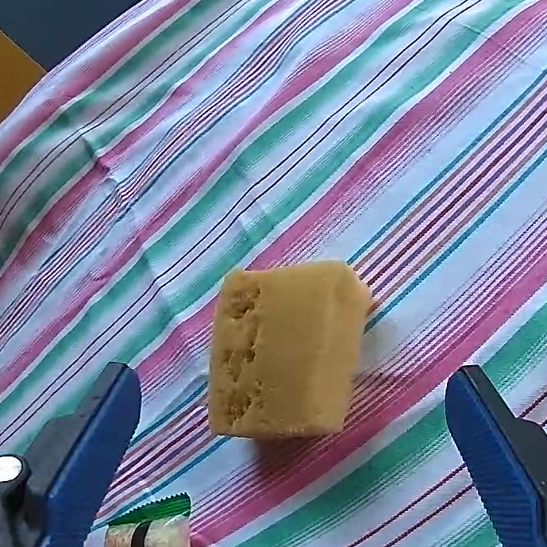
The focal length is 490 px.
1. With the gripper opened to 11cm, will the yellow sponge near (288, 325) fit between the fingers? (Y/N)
Y
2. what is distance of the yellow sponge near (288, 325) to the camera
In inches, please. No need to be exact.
I'd estimate 7in.
